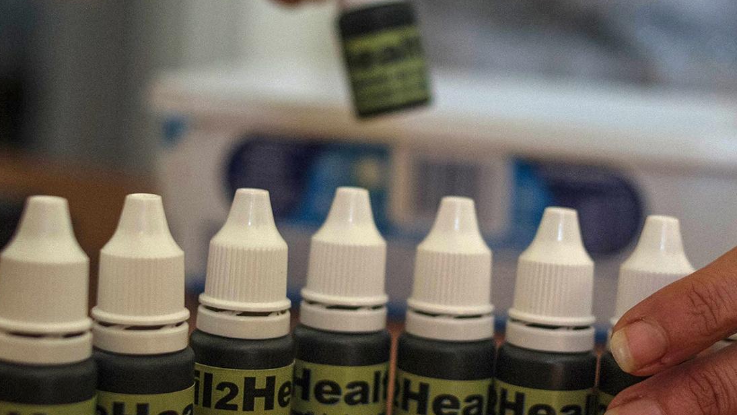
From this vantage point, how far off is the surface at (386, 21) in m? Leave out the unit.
0.472
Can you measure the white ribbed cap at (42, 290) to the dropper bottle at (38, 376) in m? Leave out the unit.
0.015
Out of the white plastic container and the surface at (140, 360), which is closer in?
surface at (140, 360)
